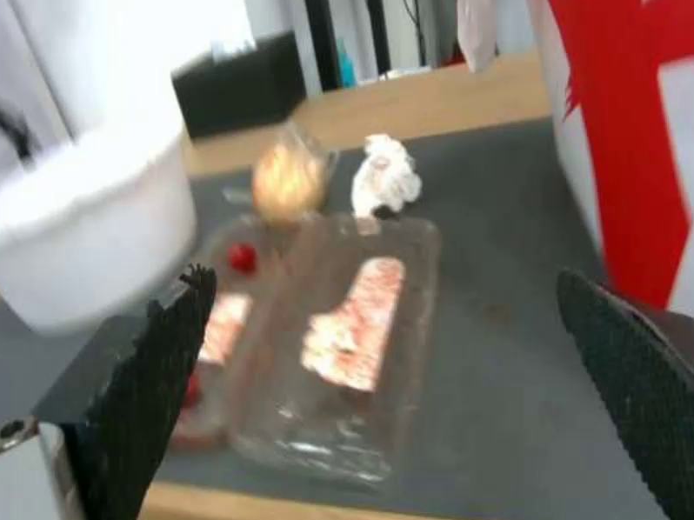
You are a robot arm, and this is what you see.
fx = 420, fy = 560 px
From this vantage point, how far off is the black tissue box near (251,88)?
Roughly 759mm from the viewpoint.
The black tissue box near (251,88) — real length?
235mm end to end.
